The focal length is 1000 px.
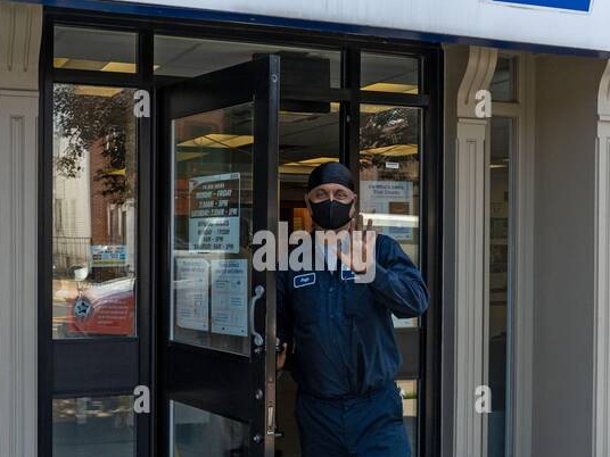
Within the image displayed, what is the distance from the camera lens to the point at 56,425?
16.0 feet

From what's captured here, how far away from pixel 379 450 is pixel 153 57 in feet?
7.41

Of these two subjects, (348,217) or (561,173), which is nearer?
(348,217)

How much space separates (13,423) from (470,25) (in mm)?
2870

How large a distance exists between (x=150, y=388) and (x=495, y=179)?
2346 mm

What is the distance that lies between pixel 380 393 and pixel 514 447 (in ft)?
6.26

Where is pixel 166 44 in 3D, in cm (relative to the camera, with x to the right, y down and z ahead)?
(-69, -92, 513)

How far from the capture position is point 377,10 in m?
4.71

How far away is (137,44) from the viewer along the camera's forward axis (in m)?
5.07

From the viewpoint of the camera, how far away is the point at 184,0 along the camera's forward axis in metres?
4.32

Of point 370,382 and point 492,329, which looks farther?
point 492,329

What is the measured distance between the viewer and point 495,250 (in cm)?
588

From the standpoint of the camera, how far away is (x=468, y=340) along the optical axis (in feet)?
18.4

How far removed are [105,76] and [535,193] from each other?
2.58 metres

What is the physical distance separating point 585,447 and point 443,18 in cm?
245

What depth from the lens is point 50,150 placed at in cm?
487

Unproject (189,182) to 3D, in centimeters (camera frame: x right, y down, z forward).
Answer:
(-55, -22, 486)

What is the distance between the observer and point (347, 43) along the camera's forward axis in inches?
217

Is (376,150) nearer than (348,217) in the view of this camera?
No

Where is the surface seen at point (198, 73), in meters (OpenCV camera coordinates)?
(-0.55, -0.80, 5.31)

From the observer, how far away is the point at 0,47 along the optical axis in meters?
4.61
